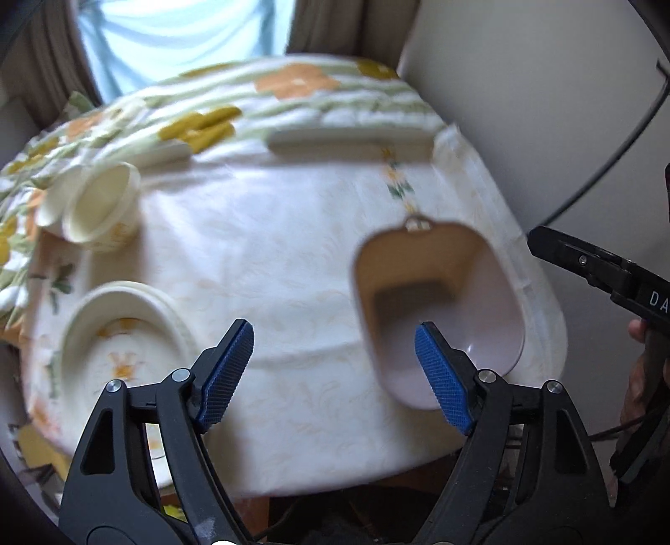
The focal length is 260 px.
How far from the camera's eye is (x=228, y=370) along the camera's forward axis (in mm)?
84

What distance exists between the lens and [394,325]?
23.5cm

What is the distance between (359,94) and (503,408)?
95.3 cm

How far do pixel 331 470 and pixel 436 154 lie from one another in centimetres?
41.6

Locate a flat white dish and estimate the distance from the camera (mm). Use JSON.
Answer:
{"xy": [347, 140], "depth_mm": 338}

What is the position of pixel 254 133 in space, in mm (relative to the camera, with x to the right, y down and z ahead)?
(-213, -326, 590)

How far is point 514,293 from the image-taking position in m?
0.194

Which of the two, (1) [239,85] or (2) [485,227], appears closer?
(2) [485,227]

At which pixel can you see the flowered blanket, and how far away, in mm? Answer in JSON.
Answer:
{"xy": [293, 84], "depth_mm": 749}

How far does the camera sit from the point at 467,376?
74mm

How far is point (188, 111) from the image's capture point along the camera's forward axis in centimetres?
63.1

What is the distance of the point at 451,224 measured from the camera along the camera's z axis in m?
0.224

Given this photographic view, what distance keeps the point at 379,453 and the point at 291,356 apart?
0.394 feet

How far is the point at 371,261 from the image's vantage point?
0.728 ft

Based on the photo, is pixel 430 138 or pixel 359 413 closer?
pixel 359 413

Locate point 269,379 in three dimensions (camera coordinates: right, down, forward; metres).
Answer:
(-0.058, 0.103, 0.199)

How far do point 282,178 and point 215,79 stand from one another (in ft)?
2.675

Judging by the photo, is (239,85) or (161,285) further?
(239,85)

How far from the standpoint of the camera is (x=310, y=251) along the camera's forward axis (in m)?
0.265
